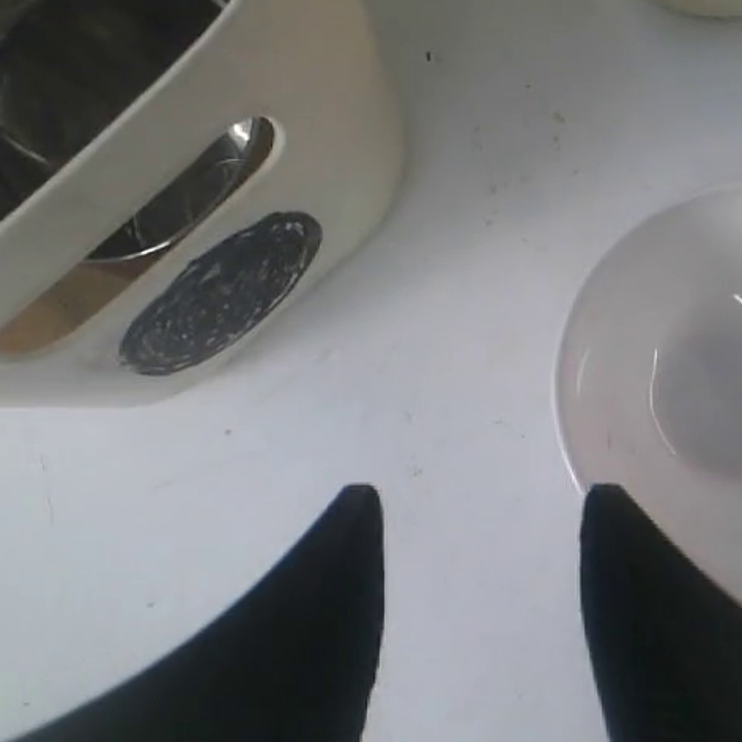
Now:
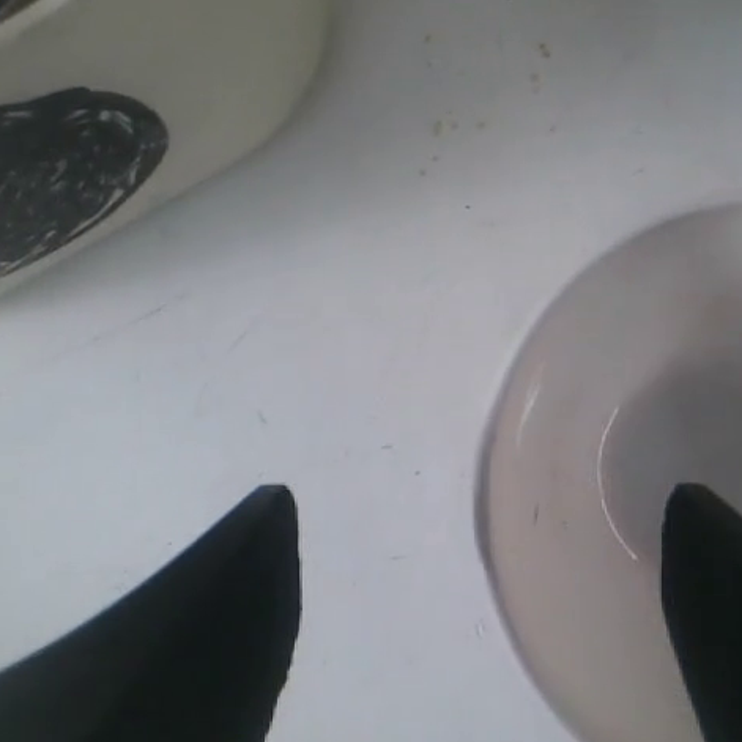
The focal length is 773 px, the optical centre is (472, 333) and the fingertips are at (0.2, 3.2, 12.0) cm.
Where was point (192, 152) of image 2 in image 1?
[335, 240]
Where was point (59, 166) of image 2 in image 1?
[264, 263]
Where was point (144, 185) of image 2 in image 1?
[309, 267]
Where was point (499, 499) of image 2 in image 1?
[578, 434]
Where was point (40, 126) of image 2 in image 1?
[255, 240]
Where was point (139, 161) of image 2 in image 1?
[305, 252]
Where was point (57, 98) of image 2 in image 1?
[264, 221]
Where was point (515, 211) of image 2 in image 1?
[556, 235]
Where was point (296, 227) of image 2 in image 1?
[408, 279]
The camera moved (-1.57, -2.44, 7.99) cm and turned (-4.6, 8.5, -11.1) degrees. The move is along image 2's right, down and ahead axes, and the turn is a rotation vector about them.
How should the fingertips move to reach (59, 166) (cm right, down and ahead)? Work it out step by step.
In image 1: (264, 263)
Lens distortion: small
Without the rotation = (264, 263) rotated by (4.6, -8.5, 11.1) degrees = (157, 142)
Parallax in x = 157 - 59 = 98 px
Pixels from centre = 157 - 472 = -315 px
Depth = (focal length * move right - pixels from centre * move ahead) / parallax = (773 * (-1.57) - (-315) * 7.99) / 98 = (-1213.61 - (-2516.85)) / 98 = 1303.24 / 98 = 13.3 cm
Right of the camera = (x - centre x) * depth / focal length = (59 - 472) * 13.3 / 773 = -7.1 cm
Down from the camera = (y - centre y) * depth / focal length = (166 - 333) * 13.3 / 773 = -2.9 cm
Offset = (right, down, depth) - fingertips = (-7.1, -2.9, 13.3) - (0.2, 3.2, 12.0) = (-7.3, -6.1, 1.3) cm
Would the fingertips close on that exact spot? no
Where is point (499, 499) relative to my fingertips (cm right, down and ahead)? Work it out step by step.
In image 1: (578, 434)
Lens distortion: small
Without the rotation = (578, 434) rotated by (4.6, -8.5, 11.1) degrees = (448, 378)
Parallax in y = 378 - 499 = -121 px
Pixels from centre = 378 - 333 = 45 px
Depth = (focal length * move down - pixels from centre * move ahead) / parallax = (773 * (-2.44) - 45 * 7.99) / (-121) = (-1886.12 - 359.55) / (-121) = -2245.67 / (-121) = 18.6 cm
Right of the camera = (x - centre x) * depth / focal length = (499 - 472) * 18.6 / 773 = 0.6 cm
Down from the camera = (y - centre y) * depth / focal length = (499 - 333) * 18.6 / 773 = 4.0 cm
Offset = (right, down, depth) - fingertips = (0.6, 4.0, 18.6) - (0.2, 3.2, 12.0) = (0.4, 0.8, 6.6) cm
Would the fingertips close on that exact spot? no
